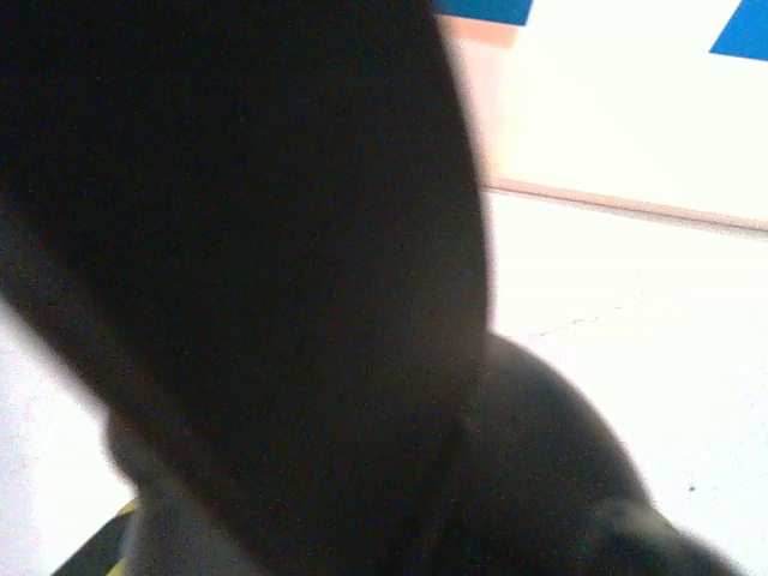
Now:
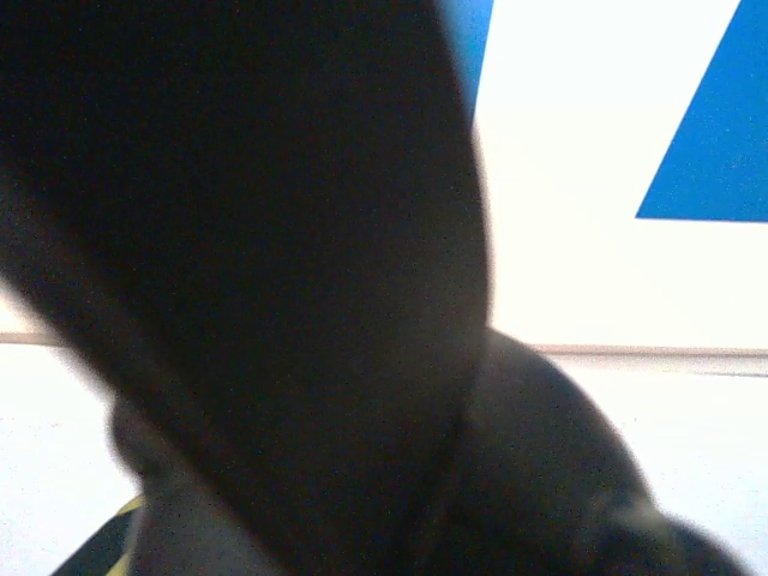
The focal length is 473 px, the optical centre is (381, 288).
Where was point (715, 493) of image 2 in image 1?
[719, 330]
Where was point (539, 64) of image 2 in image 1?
out of view
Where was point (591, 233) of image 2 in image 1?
[657, 66]
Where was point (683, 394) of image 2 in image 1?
[715, 252]
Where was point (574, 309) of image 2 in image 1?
[624, 154]
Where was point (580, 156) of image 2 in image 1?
out of view
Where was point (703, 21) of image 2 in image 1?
out of view
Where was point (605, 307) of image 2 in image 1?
[656, 157]
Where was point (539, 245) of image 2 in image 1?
[602, 74]
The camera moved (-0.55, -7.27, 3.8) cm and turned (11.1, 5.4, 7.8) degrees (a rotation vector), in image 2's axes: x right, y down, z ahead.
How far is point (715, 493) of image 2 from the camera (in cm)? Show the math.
In image 1: (719, 330)
Lens distortion: small
Without the rotation = (719, 330) rotated by (-11.1, -5.4, -7.8) degrees = (672, 377)
Parallax in y = 377 − 493 = -116 px
Pixels from centre = 377 − 288 = 89 px
Depth = (focal length × move down − pixels from centre × move ahead) / parallax = (473 × (-7.27) − 89 × 3.8) / (-116) = (-3438.71 − 338.2) / (-116) = -3776.91 / (-116) = 32.6 cm
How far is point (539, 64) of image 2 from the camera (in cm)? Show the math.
In image 1: out of view, so can't triangulate
Depth by eye ≈ 25.9 cm
